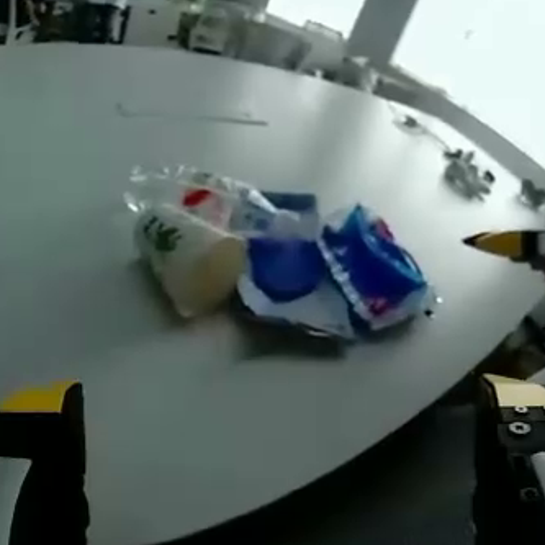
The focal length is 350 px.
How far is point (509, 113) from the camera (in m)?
1.93
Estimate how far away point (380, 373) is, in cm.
29.1
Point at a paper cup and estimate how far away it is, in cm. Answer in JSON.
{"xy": [197, 261], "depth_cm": 25.0}
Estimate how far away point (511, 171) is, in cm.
198.0
